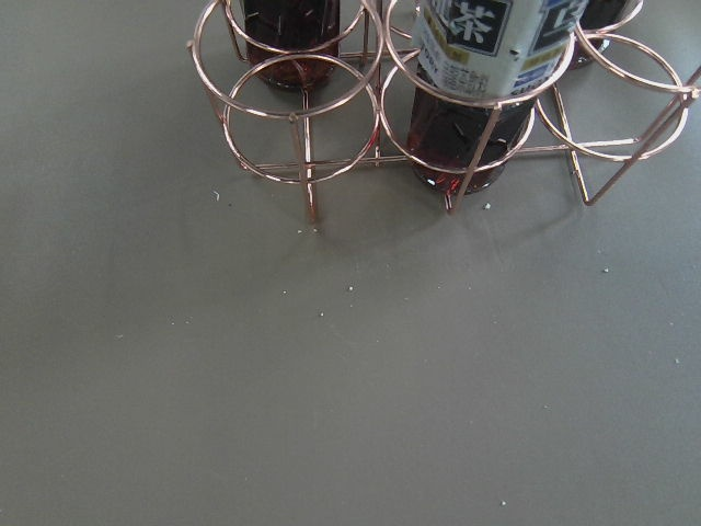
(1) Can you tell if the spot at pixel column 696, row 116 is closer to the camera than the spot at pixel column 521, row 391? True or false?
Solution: False
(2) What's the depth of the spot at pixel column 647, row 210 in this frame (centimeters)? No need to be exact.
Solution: Approximately 33 cm
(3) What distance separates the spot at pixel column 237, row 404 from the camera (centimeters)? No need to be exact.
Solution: Approximately 29 cm
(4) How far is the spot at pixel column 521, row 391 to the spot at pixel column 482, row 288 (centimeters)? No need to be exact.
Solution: Approximately 6 cm
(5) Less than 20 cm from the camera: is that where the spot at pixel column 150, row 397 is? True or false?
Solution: False
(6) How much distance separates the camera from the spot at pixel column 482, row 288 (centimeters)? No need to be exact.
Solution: Approximately 31 cm
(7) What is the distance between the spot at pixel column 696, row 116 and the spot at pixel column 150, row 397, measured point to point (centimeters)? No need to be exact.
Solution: Approximately 40 cm
